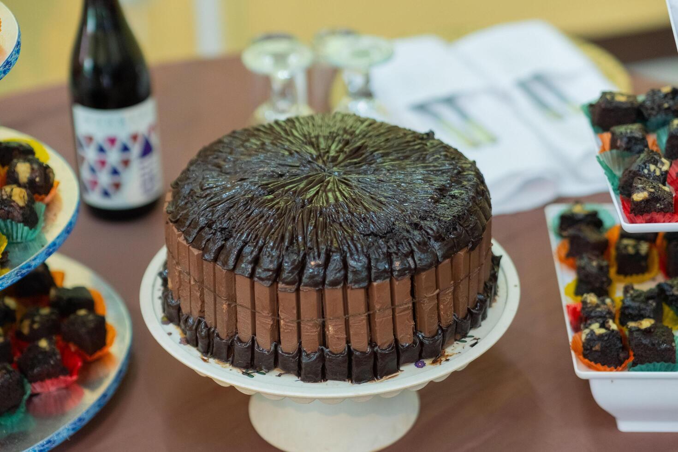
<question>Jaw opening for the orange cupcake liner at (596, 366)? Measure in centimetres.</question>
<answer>4.6 centimetres.</answer>
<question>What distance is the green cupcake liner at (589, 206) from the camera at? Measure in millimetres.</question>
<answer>1191 millimetres.</answer>
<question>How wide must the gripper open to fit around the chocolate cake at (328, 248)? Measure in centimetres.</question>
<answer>23.3 centimetres.</answer>
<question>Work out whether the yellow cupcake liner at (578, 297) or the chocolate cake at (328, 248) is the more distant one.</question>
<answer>The yellow cupcake liner.</answer>
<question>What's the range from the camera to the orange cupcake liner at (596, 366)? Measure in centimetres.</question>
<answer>100.2 centimetres.</answer>
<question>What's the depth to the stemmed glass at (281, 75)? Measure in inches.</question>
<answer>51.1 inches.</answer>
